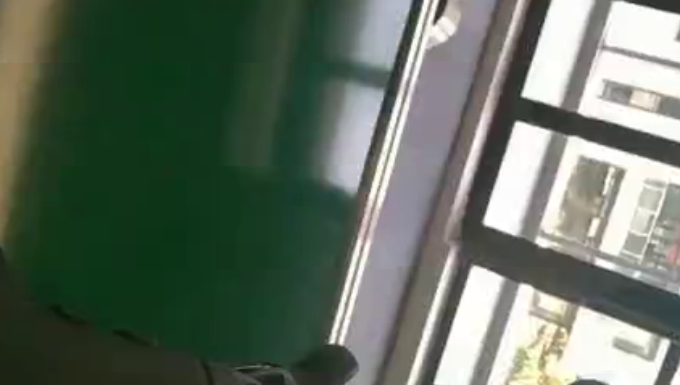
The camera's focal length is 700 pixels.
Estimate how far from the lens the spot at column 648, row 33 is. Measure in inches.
96.6 inches
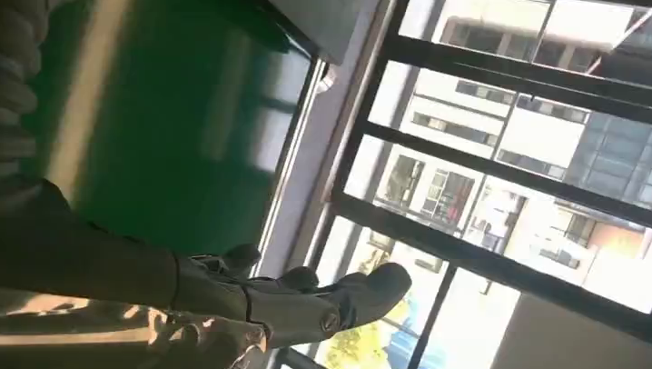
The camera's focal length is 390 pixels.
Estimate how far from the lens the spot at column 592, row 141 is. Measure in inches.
88.4 inches
